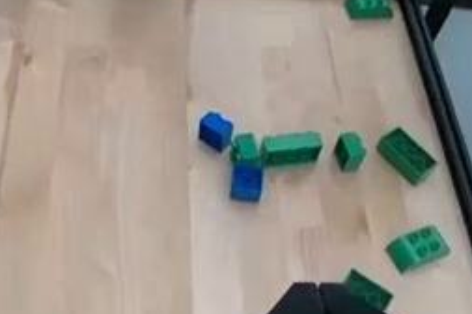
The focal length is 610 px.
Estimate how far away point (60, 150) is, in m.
0.633
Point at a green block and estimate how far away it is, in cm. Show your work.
Pixel: (400, 150)
Edge pixels: (385, 135), (426, 176)
Size in the image = √((426 - 385)² + (176 - 135)²) = 58 px
True size ≈ 6.6 cm
Distance from the camera = focal length · true size / size in the image = 610 · 6.6 / 58 = 69.4 cm
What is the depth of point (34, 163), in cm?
62.0
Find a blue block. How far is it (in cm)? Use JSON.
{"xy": [213, 124], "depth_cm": 64.7}
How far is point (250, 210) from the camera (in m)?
0.633
